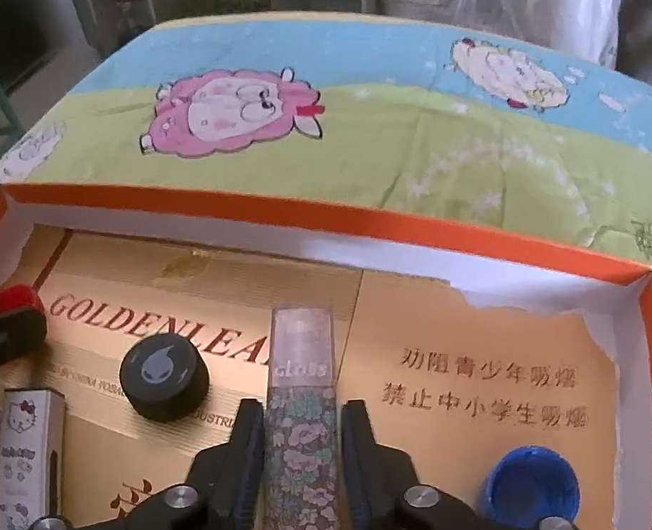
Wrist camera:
1. Depth estimate for the tray at (x=328, y=221), please.
Options: 16 cm | 25 cm | 39 cm
16 cm
2. Depth estimate for the black cap at (x=163, y=379), please.
Options: 6 cm | 28 cm | 13 cm | 61 cm
13 cm
3. Depth estimate for the red cap at (x=13, y=298), please.
Options: 23 cm | 15 cm
15 cm
4. Depth estimate for the blue cap at (x=531, y=487), please.
Options: 11 cm | 19 cm
11 cm
5. Depth estimate for the Hello Kitty box at (x=25, y=470), please.
Options: 11 cm | 6 cm | 20 cm
11 cm
6. Depth estimate for the spot at pixel (x=435, y=93), please.
Options: 26 cm | 17 cm
26 cm
